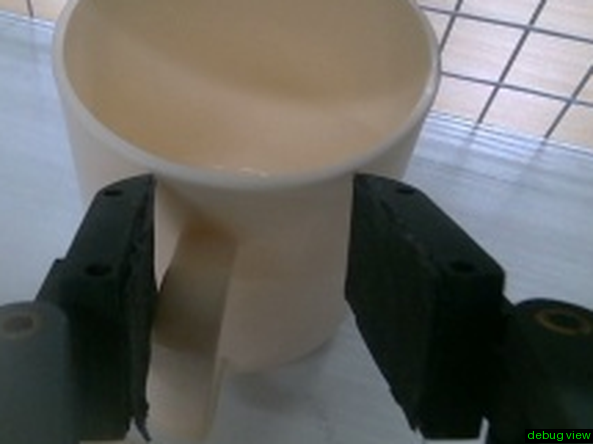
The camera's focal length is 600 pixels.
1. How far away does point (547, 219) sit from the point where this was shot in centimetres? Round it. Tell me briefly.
About 23 centimetres from the camera.
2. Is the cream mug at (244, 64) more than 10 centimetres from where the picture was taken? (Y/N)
Y
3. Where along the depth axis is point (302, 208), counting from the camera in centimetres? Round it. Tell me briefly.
10 centimetres.
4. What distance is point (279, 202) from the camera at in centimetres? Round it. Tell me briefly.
It's roughly 10 centimetres from the lens.
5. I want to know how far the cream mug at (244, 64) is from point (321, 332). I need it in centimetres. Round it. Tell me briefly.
They're about 8 centimetres apart.
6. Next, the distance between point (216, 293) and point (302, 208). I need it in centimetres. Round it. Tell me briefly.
Looks like 2 centimetres.
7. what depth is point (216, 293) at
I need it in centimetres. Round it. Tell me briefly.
The depth is 9 centimetres.
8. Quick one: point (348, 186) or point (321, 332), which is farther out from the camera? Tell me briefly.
Point (321, 332) is more distant.
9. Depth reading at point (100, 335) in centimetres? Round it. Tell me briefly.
Somewhere near 7 centimetres.
